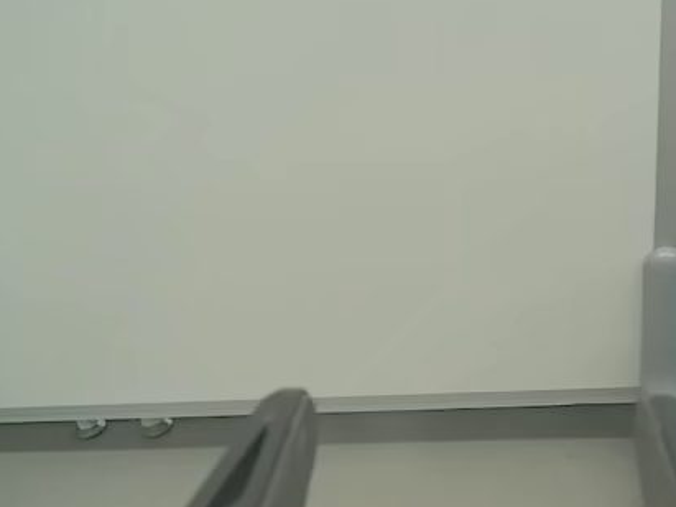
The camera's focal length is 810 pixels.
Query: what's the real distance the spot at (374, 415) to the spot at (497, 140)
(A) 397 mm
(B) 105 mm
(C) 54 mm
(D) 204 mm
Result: A
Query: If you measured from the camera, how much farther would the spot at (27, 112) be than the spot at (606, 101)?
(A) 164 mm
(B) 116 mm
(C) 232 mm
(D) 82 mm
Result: B
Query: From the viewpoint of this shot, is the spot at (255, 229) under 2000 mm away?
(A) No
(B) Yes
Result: B
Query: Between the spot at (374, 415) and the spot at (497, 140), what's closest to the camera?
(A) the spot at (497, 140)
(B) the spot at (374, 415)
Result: A
